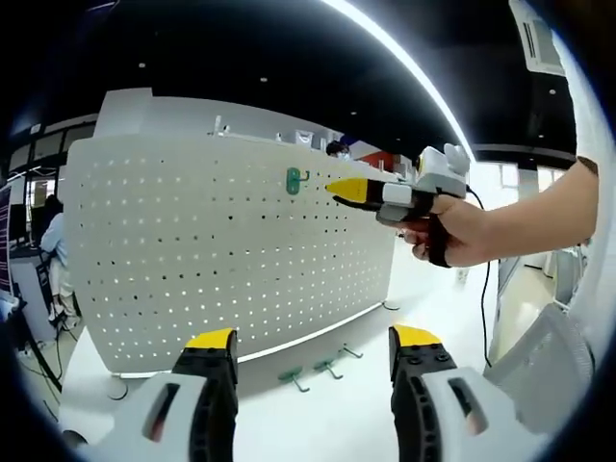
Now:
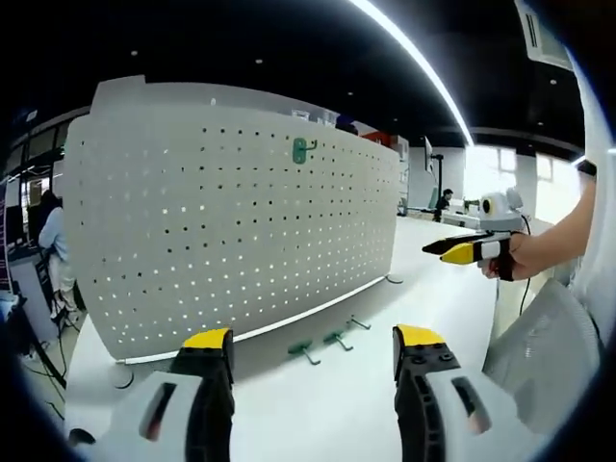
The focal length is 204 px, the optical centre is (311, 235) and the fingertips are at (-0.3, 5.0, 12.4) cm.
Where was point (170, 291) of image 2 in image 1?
[165, 315]
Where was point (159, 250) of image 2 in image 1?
[154, 276]
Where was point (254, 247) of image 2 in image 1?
[248, 276]
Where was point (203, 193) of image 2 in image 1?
[200, 224]
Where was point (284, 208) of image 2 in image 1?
[277, 238]
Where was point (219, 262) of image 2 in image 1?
[213, 290]
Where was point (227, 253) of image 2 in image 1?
[220, 282]
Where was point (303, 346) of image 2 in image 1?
[293, 373]
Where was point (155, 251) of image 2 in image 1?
[151, 277]
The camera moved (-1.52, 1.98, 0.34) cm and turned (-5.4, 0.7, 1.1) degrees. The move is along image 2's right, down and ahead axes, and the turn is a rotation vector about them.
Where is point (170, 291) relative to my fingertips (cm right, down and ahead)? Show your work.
In image 1: (165, 315)
Lens distortion: too large to triangulate
Estimated depth: about 22.6 cm
Right of the camera: about -19.5 cm
Down from the camera: about 7.7 cm
From the fingertips = (right, down, depth) - fingertips = (-19.5, 7.7, 22.6) - (-0.3, 5.0, 12.4) = (-19.2, 2.7, 10.2) cm
Between the fingers? no
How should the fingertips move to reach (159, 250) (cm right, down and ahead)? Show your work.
In image 1: (154, 276)
Lens distortion: too large to triangulate
Estimated depth: about 20.9 cm
Right of the camera: about -19.7 cm
Down from the camera: about 1.9 cm
From the fingertips = (right, down, depth) - fingertips = (-19.7, 1.9, 20.9) - (-0.3, 5.0, 12.4) = (-19.4, -3.1, 8.5) cm
Between the fingers? no
